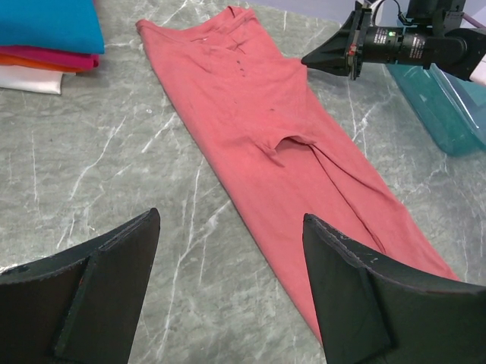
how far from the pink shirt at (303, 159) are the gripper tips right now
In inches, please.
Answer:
14.0
